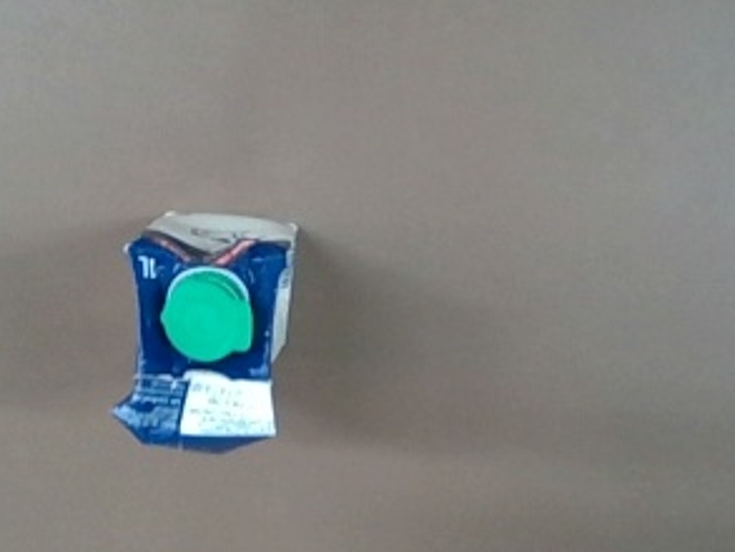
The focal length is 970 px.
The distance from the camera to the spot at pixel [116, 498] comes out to 55.9 cm.
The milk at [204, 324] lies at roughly 35.2 cm from the camera.
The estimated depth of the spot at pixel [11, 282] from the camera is 54.0 cm.
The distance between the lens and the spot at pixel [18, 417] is 54.9 cm.
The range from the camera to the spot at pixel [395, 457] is 56.7 cm.
